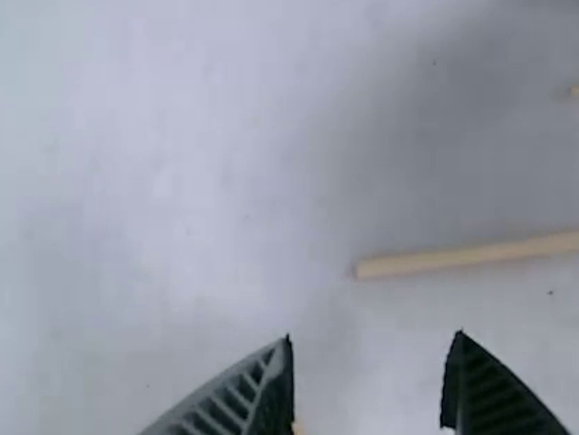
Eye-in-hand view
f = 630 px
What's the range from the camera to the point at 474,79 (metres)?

approximately 0.179 m

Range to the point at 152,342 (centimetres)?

approximately 17.9 cm

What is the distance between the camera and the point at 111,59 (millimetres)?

approximately 209 mm

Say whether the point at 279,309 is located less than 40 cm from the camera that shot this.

yes

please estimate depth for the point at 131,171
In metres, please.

approximately 0.195 m

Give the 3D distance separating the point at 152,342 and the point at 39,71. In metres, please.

approximately 0.100 m

